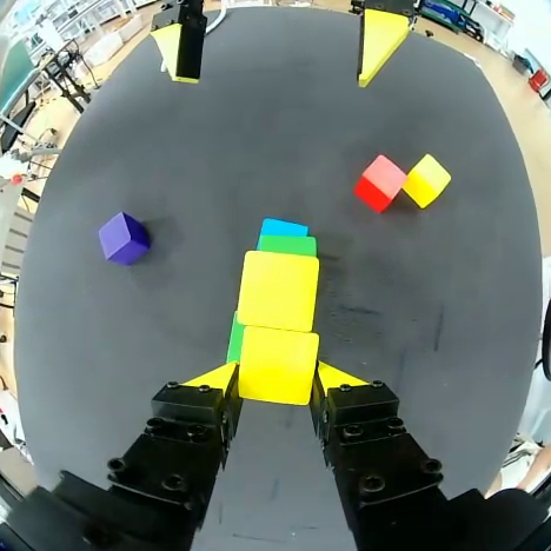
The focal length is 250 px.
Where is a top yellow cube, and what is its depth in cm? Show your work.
Position in the image: (280, 281)
Edges: (273, 327), (282, 253)
Span in pixels = sqrt((282 - 273)**2 + (327 - 253)**2) = 75 px
Physical span ~ 2.8 cm
Depth = focal length * physical span / span in pixels = 250 * 2.8 / 75 = 9.3 cm
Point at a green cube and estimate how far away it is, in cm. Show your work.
Position in the image: (278, 244)
Edges: (258, 244), (316, 246)
Span in pixels = sqrt((316 - 258)**2 + (246 - 244)**2) = 58 px
Physical span ~ 2.9 cm
Depth = focal length * physical span / span in pixels = 250 * 2.9 / 58 = 12.5 cm
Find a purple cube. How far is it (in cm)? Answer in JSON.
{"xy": [124, 236], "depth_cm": 16.4}
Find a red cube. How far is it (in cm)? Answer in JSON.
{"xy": [379, 183], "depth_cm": 17.0}
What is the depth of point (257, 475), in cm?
16.1
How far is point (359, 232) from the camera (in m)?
0.19
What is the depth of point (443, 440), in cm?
16.0
